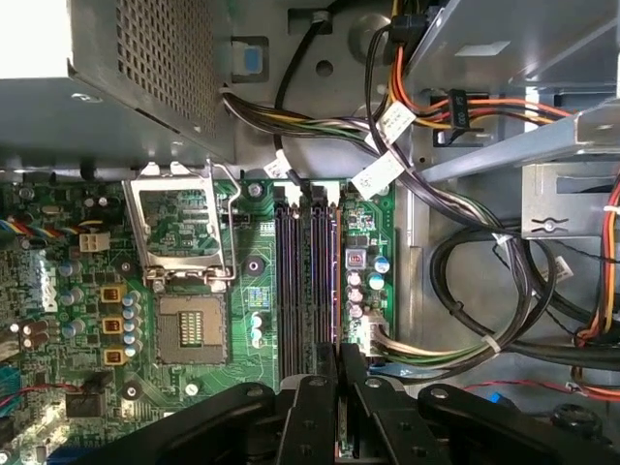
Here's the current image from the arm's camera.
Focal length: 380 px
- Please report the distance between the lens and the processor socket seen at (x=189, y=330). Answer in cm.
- 22.3 centimeters
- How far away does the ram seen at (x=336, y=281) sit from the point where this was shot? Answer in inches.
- 8.3 inches
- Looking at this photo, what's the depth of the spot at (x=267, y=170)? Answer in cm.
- 22.3 centimeters
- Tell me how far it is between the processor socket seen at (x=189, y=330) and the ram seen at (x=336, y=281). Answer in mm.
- 91 millimeters
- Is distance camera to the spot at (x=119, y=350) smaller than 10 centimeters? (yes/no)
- no
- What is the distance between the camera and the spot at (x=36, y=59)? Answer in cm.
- 7.4 centimeters
